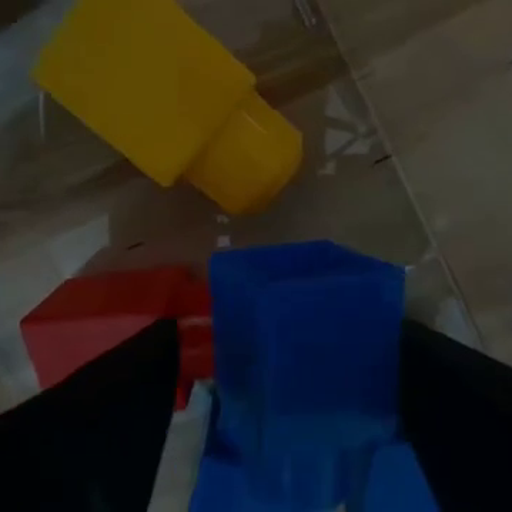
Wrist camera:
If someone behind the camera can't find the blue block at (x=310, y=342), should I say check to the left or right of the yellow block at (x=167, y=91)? right
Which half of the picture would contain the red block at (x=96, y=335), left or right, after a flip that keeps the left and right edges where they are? left
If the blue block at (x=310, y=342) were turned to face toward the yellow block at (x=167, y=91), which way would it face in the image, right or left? left
